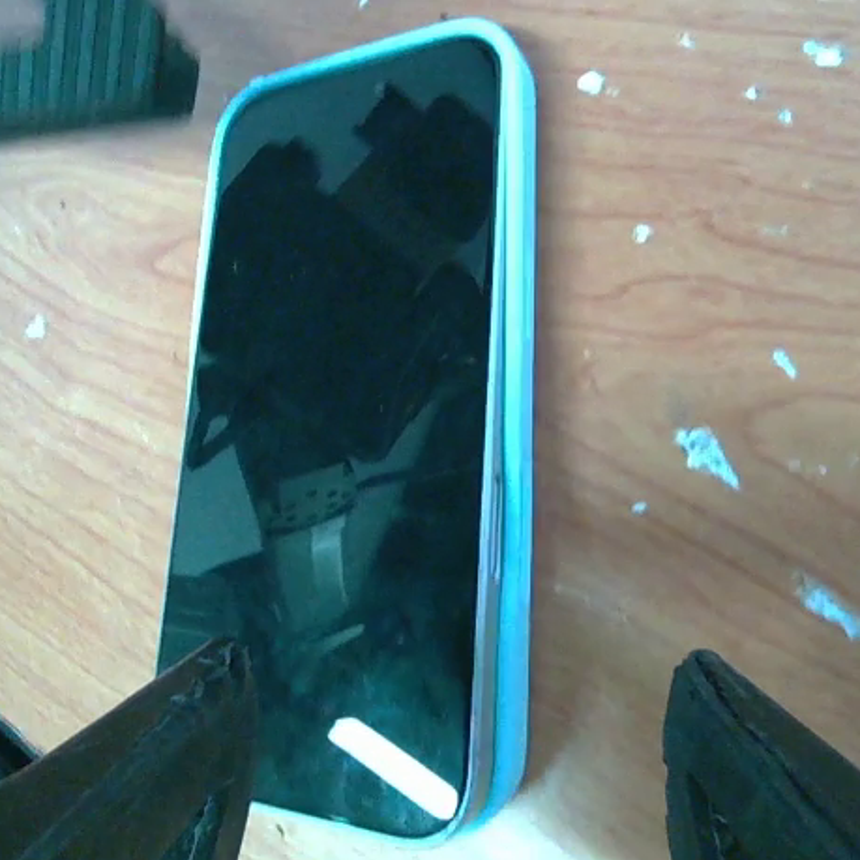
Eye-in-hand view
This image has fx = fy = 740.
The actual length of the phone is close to 5.9 in.
